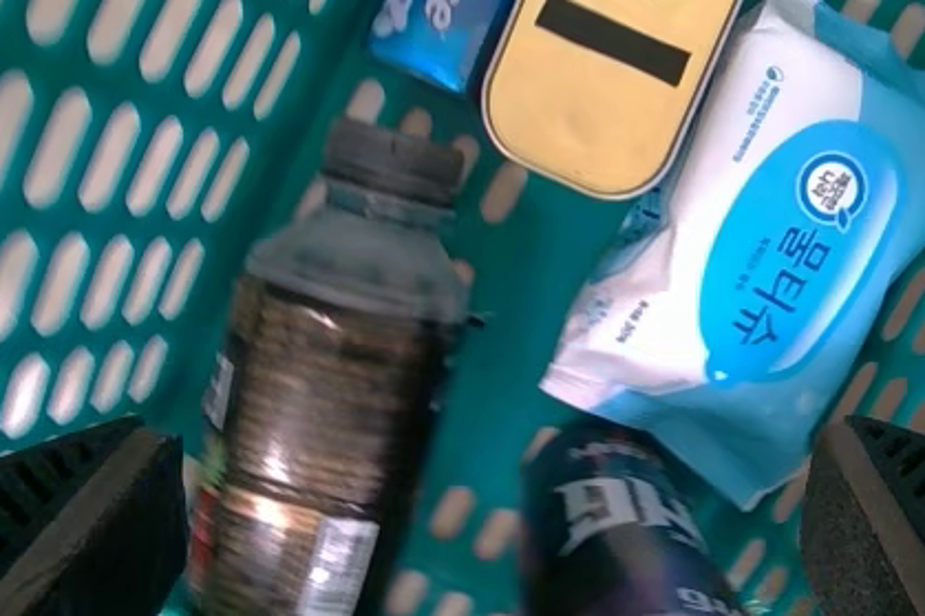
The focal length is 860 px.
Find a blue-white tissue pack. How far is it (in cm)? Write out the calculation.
Location: (718, 325)
Edges: (659, 438), (890, 46)
Size in pixels = sqrt((890 - 659)**2 + (438 - 46)**2) = 455 px
True size ~ 13.8 cm
Depth = focal length * true size / size in pixels = 860 * 13.8 / 455 = 26.1 cm
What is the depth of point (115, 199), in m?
0.21
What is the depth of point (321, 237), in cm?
23.6
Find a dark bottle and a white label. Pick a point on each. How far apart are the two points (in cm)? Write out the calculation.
Dark bottle: at (349, 301), depth ~ 22.9 cm
White label: at (345, 544), depth ~ 24.3 cm
Offset across the image ~ 6.8 cm
Depth offset = 24.3 - 22.9 = 1.4 cm
Distance = sqrt(offset across the image**2 + depth offset**2) = sqrt(6.8**2 + 1.4**2) = 6.9 cm
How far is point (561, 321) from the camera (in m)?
0.30
